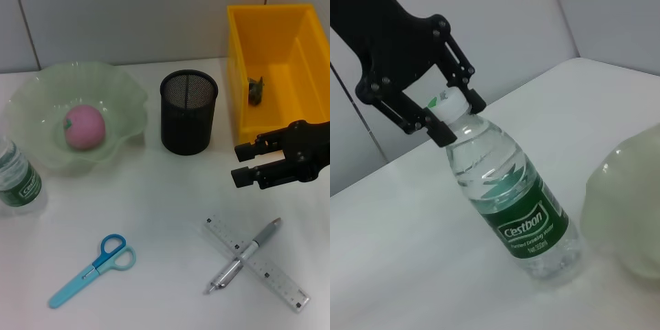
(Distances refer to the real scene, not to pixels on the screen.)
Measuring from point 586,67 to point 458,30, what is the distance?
204 mm

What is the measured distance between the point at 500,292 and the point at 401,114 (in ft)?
0.662

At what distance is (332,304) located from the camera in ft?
1.925

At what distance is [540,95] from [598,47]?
111 millimetres

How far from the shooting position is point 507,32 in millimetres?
868

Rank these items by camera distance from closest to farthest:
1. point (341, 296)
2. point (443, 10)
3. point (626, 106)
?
point (341, 296), point (626, 106), point (443, 10)

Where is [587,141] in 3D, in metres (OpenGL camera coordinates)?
(0.110, 0.028, -0.671)

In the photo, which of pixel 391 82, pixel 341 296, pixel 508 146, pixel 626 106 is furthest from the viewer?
pixel 626 106

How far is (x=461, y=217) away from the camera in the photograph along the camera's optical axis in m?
0.636

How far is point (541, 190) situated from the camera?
443 mm

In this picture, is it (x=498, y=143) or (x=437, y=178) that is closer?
(x=498, y=143)

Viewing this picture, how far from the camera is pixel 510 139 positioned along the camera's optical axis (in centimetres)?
43.8

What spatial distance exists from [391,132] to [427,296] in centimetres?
39.9

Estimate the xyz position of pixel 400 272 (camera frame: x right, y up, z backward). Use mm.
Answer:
(-101, -115, -589)

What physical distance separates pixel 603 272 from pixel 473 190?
0.135m

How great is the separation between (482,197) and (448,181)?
293 mm

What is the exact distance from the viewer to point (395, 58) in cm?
37.7

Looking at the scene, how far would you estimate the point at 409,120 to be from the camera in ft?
1.283

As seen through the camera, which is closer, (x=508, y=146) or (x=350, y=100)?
(x=508, y=146)

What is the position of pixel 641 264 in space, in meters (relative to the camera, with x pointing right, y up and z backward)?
(0.104, -0.071, -0.406)

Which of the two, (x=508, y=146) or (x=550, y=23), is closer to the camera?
(x=508, y=146)

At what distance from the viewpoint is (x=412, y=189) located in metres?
0.743

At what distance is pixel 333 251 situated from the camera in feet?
2.247
